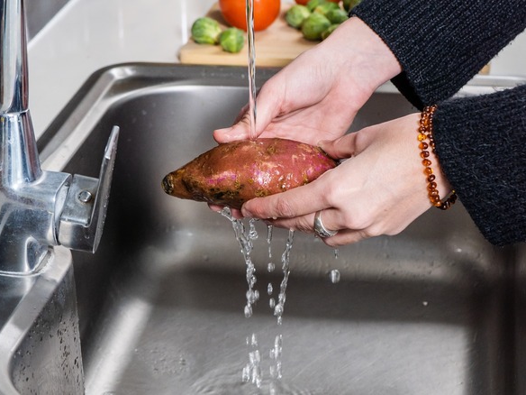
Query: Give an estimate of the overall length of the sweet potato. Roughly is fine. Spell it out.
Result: fourteen centimetres
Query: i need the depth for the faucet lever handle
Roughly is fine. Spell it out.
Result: one hundred centimetres
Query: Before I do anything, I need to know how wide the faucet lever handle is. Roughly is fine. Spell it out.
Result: three centimetres
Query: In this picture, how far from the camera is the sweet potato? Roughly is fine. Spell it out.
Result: one hundred eight centimetres
